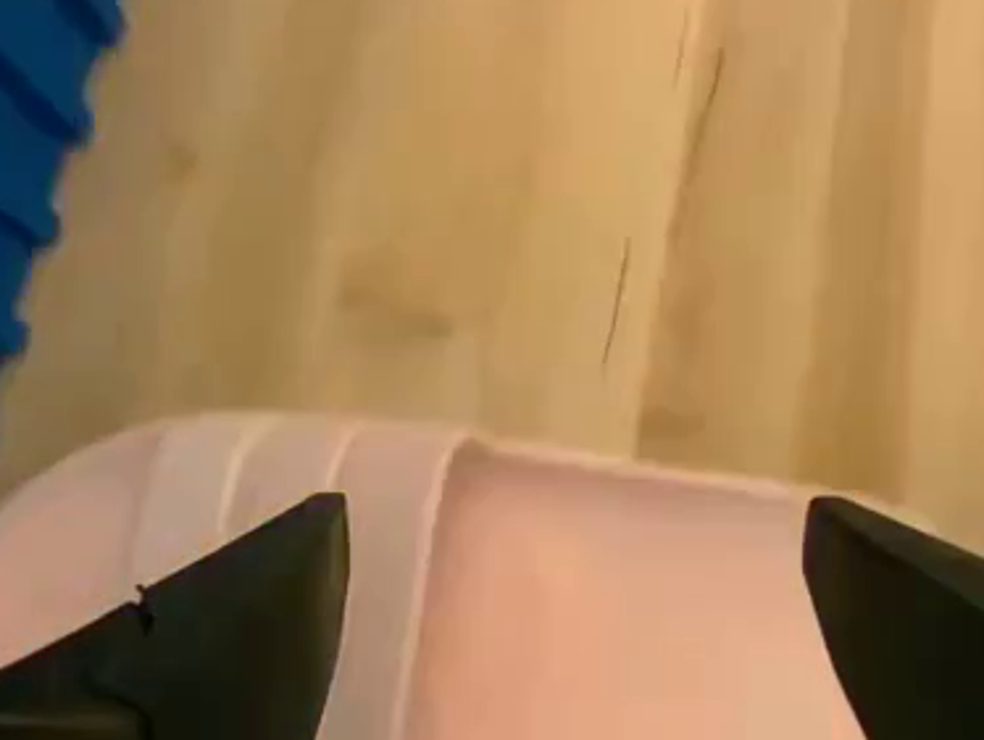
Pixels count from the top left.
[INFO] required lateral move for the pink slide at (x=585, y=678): right
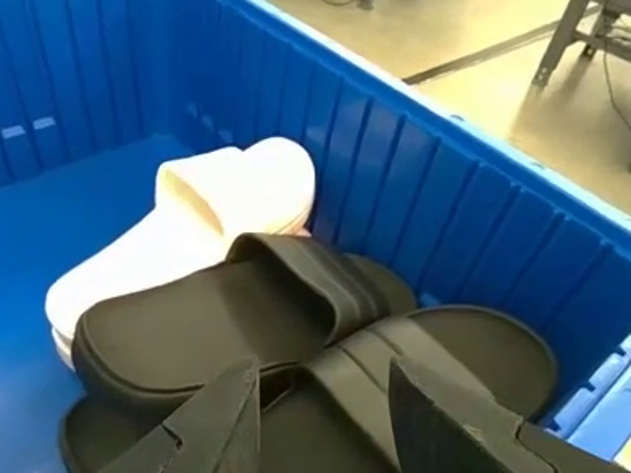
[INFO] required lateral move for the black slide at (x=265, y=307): left
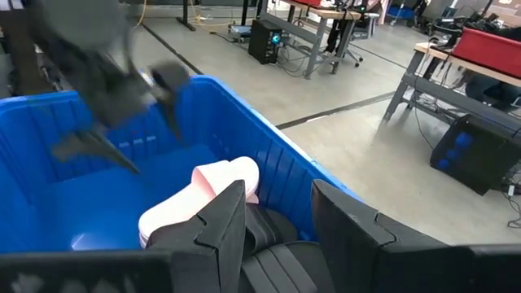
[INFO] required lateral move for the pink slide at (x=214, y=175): left
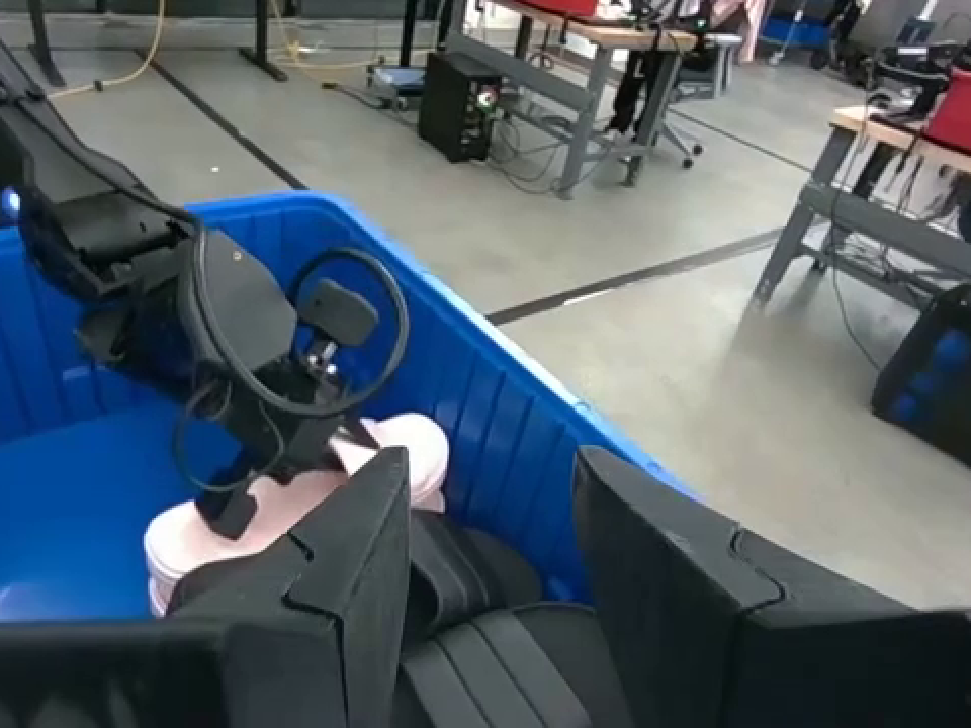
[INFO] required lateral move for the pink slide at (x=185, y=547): left
